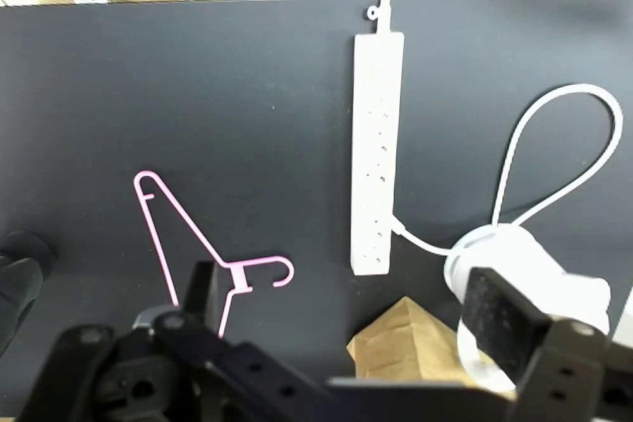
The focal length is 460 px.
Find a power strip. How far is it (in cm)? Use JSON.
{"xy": [377, 157], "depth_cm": 61.4}
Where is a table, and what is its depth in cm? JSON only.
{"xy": [254, 114], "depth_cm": 61.3}
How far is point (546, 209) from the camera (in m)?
0.668
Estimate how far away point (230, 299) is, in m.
0.748
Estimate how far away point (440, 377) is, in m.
0.613
